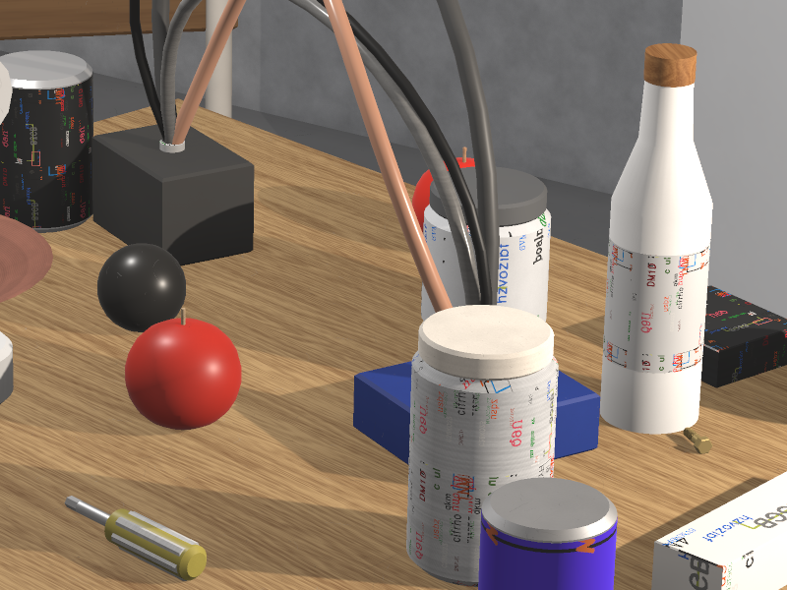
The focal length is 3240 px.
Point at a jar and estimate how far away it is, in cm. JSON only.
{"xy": [474, 427], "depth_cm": 171.0}
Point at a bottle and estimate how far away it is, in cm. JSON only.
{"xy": [658, 260], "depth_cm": 189.9}
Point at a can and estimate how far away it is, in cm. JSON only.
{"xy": [47, 141], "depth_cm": 219.4}
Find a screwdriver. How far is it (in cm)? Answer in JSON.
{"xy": [147, 540], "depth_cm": 175.7}
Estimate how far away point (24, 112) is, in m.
2.186
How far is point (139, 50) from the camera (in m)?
2.151
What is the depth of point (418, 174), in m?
4.908
